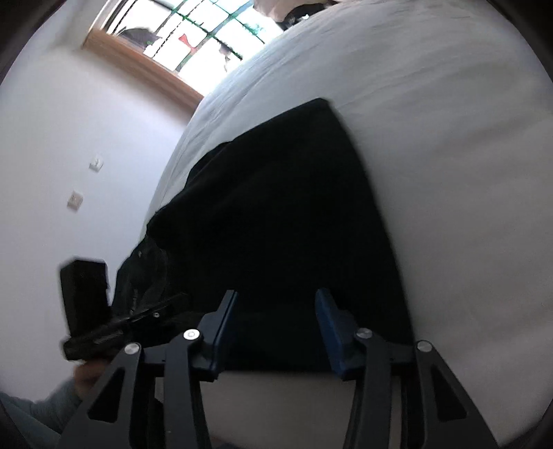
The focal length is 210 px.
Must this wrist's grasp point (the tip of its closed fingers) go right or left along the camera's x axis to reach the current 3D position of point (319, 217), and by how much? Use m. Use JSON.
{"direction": "right", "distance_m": 0.034}

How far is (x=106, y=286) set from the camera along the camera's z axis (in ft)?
0.520

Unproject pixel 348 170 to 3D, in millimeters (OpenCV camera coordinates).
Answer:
(61, -56, 165)

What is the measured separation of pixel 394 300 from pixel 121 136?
1.989m

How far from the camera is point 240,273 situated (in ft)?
0.620

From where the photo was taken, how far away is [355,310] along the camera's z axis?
4.78 inches

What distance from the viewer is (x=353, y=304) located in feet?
0.407

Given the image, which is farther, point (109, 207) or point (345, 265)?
point (109, 207)

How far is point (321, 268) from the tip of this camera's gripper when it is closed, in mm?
40

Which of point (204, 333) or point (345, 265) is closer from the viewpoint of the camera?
point (204, 333)

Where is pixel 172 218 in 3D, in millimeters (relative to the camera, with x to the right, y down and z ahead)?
(-129, -23, 244)

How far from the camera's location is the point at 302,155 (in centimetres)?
19.4

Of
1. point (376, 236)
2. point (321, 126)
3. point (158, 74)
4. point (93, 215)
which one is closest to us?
point (376, 236)

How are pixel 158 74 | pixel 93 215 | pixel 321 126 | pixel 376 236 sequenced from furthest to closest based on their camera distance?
pixel 158 74 → pixel 93 215 → pixel 321 126 → pixel 376 236

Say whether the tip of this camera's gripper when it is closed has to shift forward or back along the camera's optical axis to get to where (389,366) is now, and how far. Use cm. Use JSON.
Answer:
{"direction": "back", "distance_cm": 7.0}

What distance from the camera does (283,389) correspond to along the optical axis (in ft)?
0.403

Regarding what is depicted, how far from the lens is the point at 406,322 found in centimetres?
9.5

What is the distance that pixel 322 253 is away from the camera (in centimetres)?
15.4

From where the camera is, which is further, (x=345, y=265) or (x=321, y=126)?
(x=321, y=126)

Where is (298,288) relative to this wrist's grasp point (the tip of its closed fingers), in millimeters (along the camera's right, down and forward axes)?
(16, 2, 26)

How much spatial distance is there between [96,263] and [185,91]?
2.319 meters

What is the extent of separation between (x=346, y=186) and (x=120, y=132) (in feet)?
6.378

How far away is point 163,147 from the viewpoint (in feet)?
5.371

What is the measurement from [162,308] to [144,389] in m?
0.158

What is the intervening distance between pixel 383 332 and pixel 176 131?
229.6 centimetres

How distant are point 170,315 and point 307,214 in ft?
0.565

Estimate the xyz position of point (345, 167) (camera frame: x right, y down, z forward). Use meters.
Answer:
(0.059, -0.059, 0.167)
